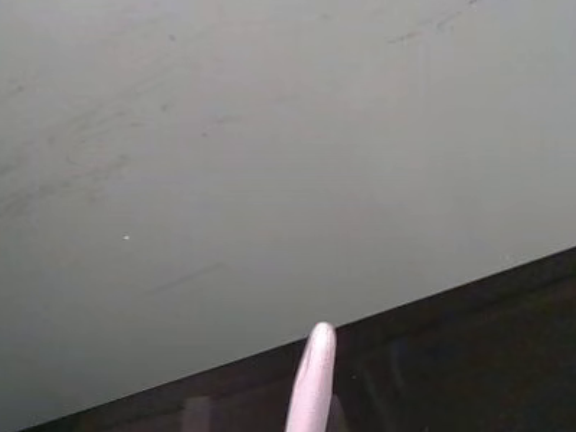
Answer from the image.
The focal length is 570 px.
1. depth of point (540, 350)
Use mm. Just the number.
371
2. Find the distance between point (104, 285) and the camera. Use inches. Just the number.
31.0
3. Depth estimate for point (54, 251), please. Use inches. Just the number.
30.0
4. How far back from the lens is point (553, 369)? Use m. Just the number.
0.355
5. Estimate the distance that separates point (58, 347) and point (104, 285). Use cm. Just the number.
13.8
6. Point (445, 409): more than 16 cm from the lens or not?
Yes
